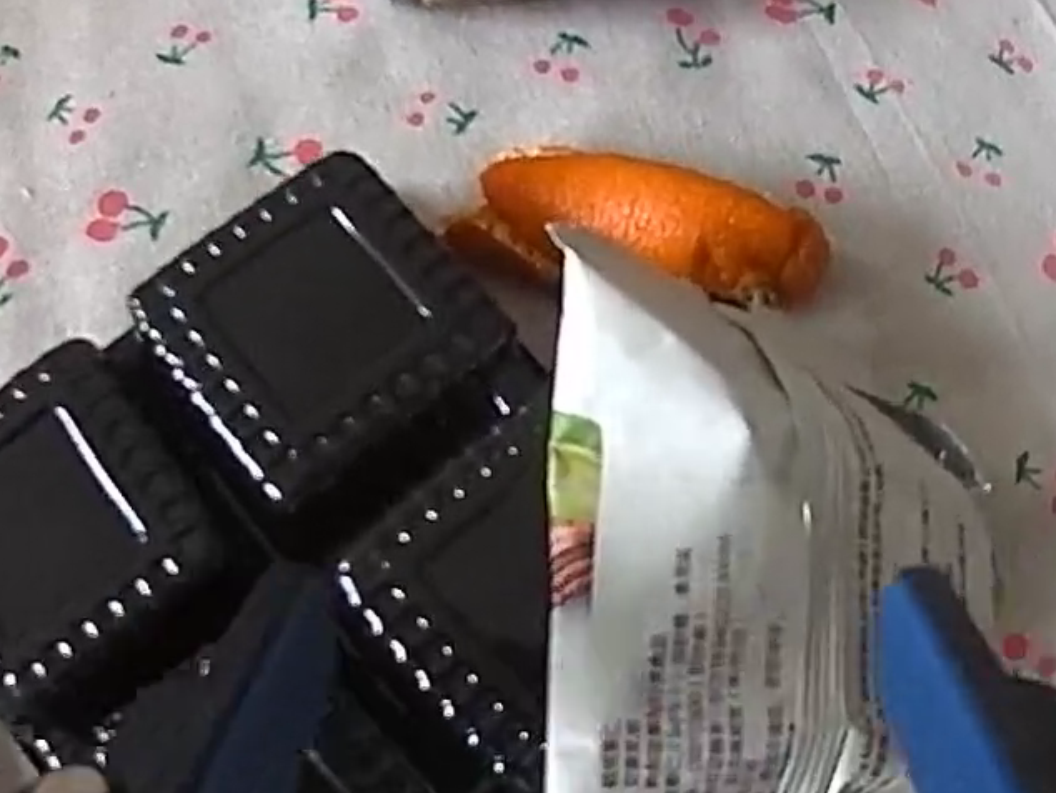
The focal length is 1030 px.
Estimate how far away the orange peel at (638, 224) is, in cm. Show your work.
Physical span ≈ 6.6 cm
Edges: (469, 204), (830, 247)
Apparent span = √((830 − 469)² + (247 − 204)²) = 364 px
Distance = focal length × physical span / apparent span = 1030 × 6.6 / 364 = 18.7 cm
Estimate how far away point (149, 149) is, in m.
0.20
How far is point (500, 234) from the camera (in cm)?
18.6
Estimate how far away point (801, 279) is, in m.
0.18
